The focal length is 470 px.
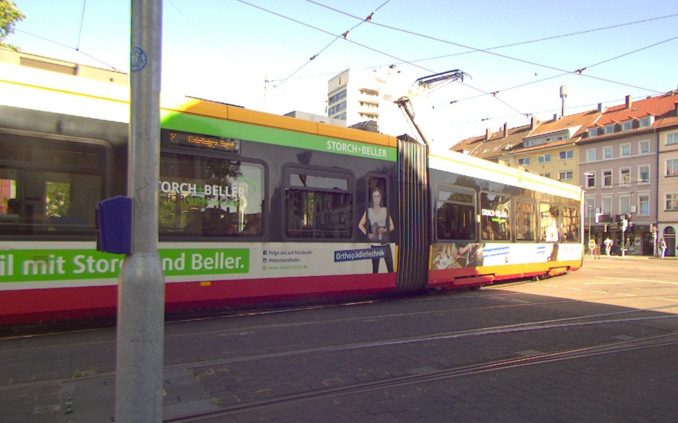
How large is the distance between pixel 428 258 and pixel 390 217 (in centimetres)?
144

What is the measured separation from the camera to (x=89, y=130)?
617cm

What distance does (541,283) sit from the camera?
13.0 meters

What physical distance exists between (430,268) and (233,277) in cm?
465

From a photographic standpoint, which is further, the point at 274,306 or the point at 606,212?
the point at 606,212

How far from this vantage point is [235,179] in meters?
9.86

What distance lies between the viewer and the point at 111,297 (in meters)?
6.22

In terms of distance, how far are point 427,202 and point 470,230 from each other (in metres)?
3.39

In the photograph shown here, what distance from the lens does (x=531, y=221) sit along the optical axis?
1461cm

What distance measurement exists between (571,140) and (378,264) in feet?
208

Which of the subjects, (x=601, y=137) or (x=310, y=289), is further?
(x=601, y=137)

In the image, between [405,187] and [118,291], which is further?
[405,187]

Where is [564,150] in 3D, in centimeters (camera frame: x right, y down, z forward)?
(3301, -855, 6828)

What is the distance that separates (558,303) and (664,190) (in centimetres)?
5574

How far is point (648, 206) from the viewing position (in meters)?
55.0

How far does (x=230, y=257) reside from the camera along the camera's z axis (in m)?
7.23

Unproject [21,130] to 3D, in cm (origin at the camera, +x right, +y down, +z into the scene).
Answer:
(-382, -93, 572)

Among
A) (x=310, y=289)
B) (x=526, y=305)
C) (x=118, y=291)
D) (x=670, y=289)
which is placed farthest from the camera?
(x=670, y=289)

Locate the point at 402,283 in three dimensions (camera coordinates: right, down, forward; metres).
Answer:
(1.30, 1.42, 9.46)

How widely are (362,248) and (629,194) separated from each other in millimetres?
59876

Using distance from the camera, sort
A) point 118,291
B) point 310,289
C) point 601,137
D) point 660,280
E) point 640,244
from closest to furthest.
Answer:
point 118,291 → point 310,289 → point 660,280 → point 640,244 → point 601,137

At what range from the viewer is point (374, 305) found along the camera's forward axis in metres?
8.75

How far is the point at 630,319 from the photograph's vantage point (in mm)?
7535
